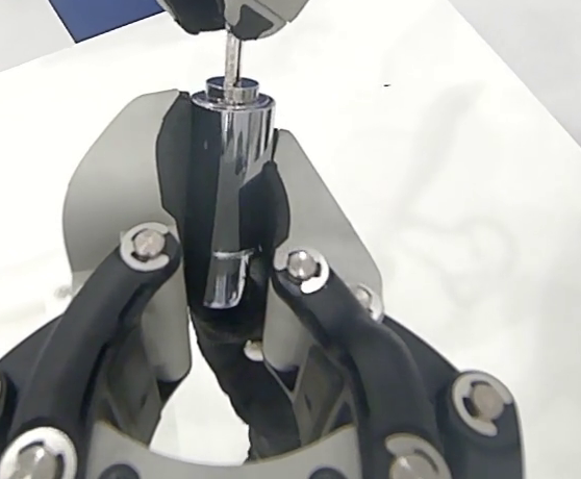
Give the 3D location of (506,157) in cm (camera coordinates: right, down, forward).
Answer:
(17.7, -6.7, 42.5)

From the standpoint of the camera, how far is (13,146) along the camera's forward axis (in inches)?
19.93

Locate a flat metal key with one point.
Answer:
[234,62]

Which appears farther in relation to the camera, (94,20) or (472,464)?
(94,20)

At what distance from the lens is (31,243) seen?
0.45 meters

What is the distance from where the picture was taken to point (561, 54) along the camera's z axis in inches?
48.27

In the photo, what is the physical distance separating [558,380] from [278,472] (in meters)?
0.34

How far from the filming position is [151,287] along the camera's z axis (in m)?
0.09

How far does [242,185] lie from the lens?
110 mm

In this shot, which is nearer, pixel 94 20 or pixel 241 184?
pixel 241 184

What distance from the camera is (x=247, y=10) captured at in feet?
0.29

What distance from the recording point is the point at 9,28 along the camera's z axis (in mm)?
1547

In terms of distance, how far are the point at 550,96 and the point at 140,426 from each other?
131.1cm

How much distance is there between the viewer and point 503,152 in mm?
428

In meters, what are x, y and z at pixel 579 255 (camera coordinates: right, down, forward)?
(0.204, 0.010, 0.383)

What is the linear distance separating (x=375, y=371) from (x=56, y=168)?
0.49m

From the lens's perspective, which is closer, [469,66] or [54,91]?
[469,66]

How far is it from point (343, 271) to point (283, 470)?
1.50 inches
